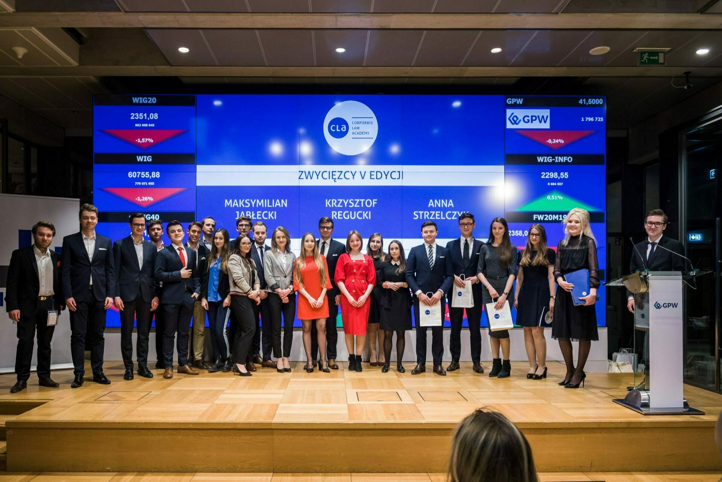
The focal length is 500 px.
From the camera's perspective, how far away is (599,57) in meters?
5.47

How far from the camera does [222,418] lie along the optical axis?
3387 millimetres

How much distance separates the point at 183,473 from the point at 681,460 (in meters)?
3.39

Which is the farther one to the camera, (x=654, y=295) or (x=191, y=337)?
(x=191, y=337)

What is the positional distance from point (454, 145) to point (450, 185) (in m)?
0.50

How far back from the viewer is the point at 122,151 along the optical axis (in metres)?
6.00

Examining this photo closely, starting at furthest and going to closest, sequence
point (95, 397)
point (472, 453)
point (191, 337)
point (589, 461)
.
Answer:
point (191, 337)
point (95, 397)
point (589, 461)
point (472, 453)

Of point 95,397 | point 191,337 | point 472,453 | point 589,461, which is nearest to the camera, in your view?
point 472,453

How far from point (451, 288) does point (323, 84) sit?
322 centimetres

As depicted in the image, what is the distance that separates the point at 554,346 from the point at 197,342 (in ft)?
13.5

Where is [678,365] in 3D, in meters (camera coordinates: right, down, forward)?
(2.38, 0.93, 3.73)

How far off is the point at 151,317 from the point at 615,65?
575 centimetres

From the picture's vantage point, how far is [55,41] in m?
5.07

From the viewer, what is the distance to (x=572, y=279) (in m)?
4.36

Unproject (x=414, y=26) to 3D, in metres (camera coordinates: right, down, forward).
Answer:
(0.52, -2.07, 4.82)

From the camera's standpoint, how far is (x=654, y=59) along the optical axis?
17.5ft

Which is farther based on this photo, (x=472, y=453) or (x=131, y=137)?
(x=131, y=137)

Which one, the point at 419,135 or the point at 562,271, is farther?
the point at 419,135

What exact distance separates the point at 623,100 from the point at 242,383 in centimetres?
599

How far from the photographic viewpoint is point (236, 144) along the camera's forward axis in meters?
6.07

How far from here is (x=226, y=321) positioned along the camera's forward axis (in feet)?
16.7

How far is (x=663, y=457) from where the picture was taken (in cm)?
344

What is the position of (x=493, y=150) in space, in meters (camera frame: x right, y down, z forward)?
(1.63, -1.11, 6.14)
